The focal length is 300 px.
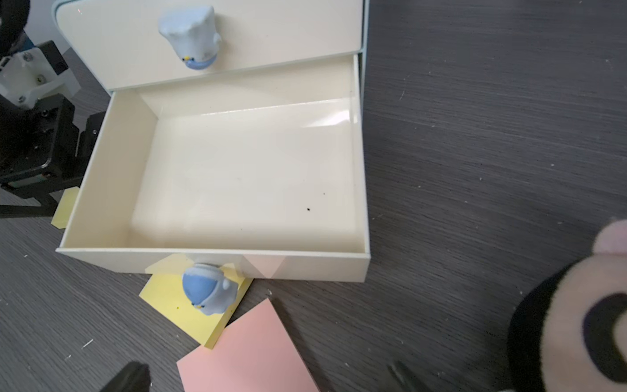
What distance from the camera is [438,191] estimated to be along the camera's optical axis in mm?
251

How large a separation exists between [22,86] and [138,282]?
0.549 feet

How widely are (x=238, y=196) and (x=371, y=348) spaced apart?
12.8cm

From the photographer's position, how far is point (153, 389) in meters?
0.20

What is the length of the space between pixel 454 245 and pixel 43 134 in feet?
0.97

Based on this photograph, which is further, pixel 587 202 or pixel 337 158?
pixel 587 202

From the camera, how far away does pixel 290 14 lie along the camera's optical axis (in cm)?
15.3

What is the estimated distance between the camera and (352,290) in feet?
0.71

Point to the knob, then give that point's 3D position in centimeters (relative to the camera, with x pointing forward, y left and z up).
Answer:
[207, 292], at (14.8, 5.6, -4.7)

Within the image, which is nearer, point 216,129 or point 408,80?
point 216,129

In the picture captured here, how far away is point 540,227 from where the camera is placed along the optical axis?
229 mm

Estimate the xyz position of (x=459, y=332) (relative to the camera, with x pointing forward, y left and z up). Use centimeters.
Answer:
(19.9, -8.9, -8.0)

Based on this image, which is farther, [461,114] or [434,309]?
[461,114]

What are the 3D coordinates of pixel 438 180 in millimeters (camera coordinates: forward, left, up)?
(256, -97, 11)

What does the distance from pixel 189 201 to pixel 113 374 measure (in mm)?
137

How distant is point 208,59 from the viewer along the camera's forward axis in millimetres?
152

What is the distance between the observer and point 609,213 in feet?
0.75

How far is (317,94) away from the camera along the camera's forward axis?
0.21 metres
